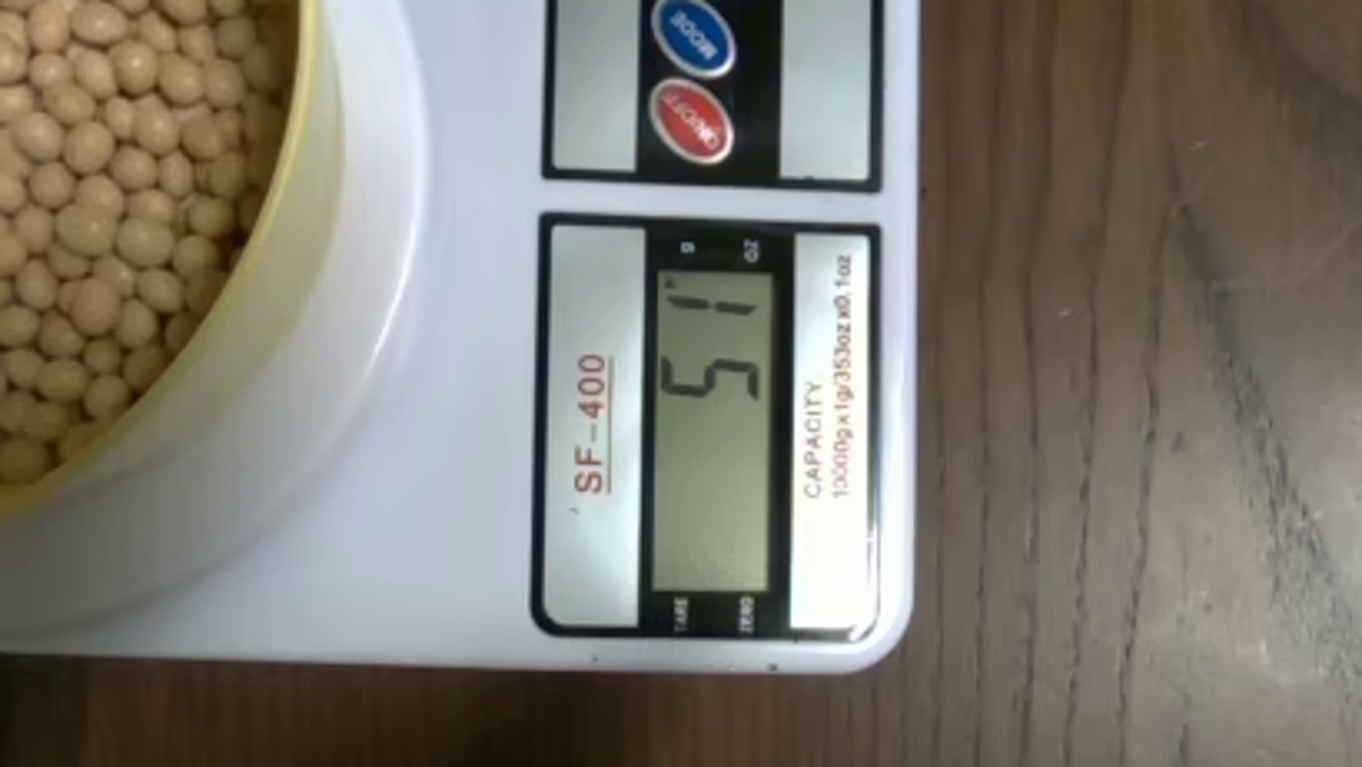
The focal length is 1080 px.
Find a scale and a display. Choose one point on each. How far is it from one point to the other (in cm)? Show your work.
Scale: pixel (556, 459), depth ≈ 17.4 cm
Display: pixel (712, 303), depth ≈ 17.6 cm
Gap in the image plane ≈ 3.6 cm
Depth gap = 17.6 - 17.4 = 0.2 cm
Straight-line distance = sqrt(gap in the image plane^2 + depth gap^2) = sqrt(3.6^2 + 0.2^2) = 3.6 cm
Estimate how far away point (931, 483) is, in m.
0.19
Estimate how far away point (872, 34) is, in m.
0.18
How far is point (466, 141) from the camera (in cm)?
17.7
